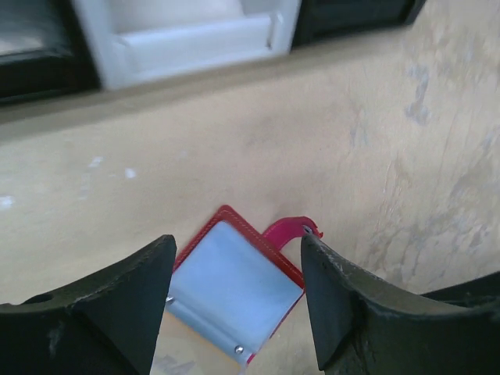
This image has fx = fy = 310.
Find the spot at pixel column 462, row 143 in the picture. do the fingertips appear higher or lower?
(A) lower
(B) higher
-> A
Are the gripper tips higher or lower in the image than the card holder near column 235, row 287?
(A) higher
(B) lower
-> A
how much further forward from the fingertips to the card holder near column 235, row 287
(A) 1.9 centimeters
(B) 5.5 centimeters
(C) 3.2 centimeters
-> A
